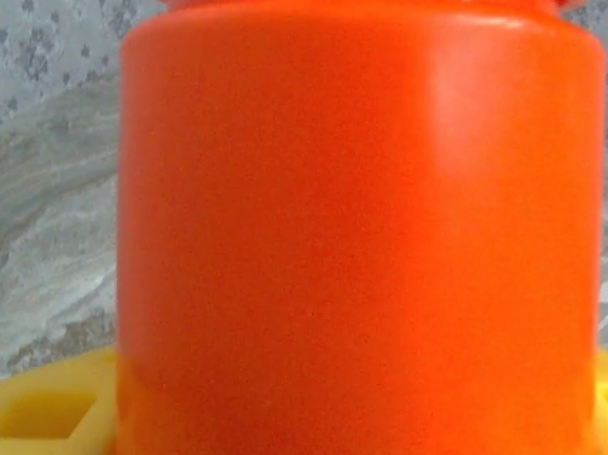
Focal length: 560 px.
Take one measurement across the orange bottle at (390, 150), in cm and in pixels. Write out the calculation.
Real size ≈ 4.9 cm
Edge pixels: (122, 149), (602, 152)
Apparent size = sqrt((602 - 122)^2 + (152 - 149)^2) = 480 px
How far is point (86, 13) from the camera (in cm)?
54.6
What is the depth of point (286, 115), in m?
0.05
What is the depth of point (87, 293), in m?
0.34
